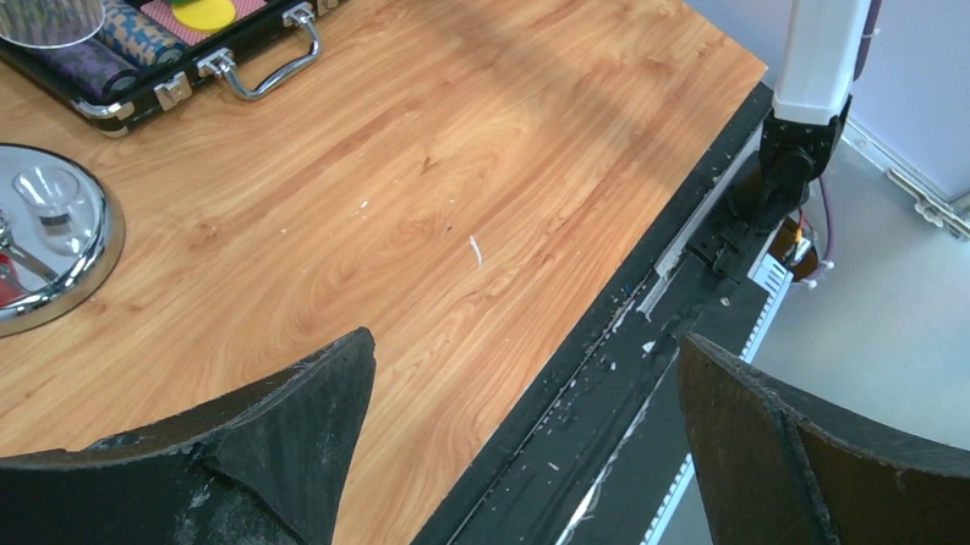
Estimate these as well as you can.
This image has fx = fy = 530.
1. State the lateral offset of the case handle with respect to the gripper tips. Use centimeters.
Around 26.2 centimeters left.
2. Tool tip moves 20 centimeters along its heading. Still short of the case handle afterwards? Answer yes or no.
Yes
